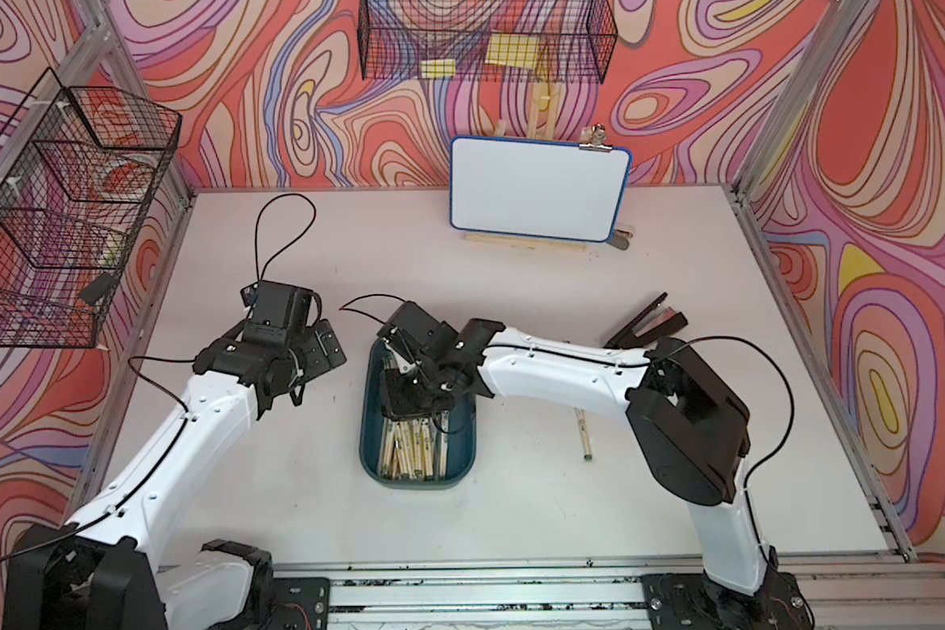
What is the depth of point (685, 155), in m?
1.218
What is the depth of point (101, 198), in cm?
84.3
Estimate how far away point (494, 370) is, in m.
0.618
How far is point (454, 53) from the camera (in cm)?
103.9
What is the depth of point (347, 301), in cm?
82.7
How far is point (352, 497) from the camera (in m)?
0.848
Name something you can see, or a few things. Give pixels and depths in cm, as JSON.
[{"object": "wooden whiteboard stand", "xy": [542, 112], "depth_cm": 93.6}, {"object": "small white whiteboard", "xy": [549, 188], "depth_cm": 99.9}]
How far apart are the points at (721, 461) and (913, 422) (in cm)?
53.9
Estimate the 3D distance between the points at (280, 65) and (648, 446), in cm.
87.0
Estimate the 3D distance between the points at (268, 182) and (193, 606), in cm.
86.1
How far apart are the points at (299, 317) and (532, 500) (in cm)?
44.0
